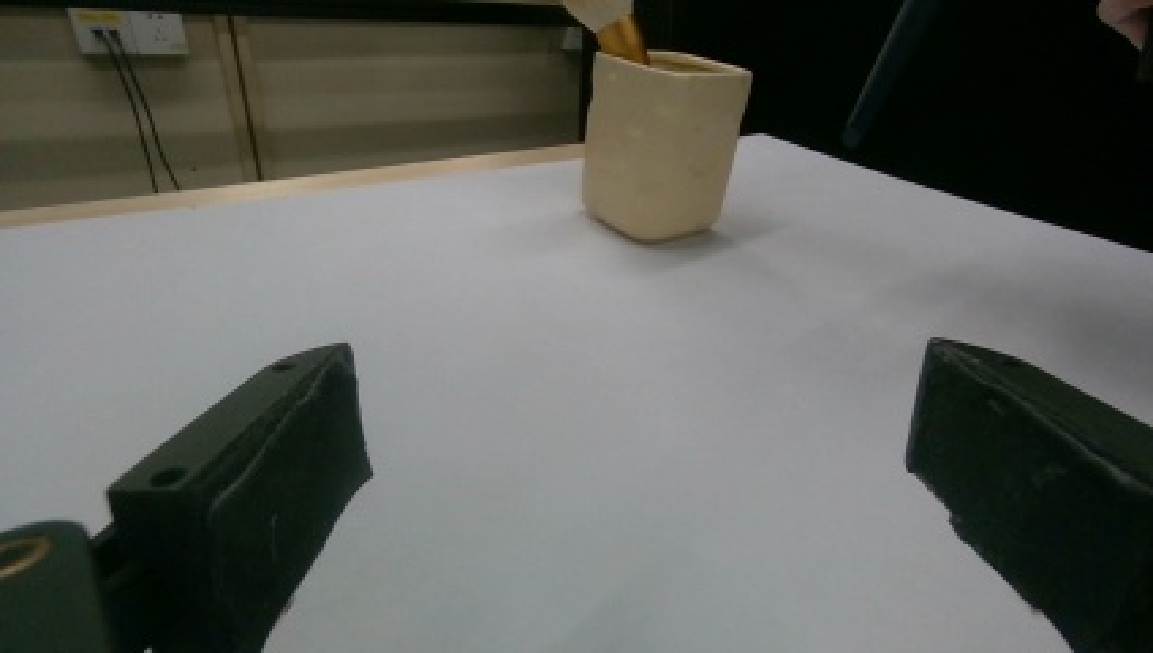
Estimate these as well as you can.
To fit around the cream square cup located at (667, 110), the fingers should spread 10cm.
As the crow flies, the brush located at (621, 39) to the cream square cup located at (667, 110) is 6cm.
The camera sees the cream square cup located at (667, 110) at a depth of 34cm.
As far as I can tell, the brush located at (621, 39) is 36cm from the camera.
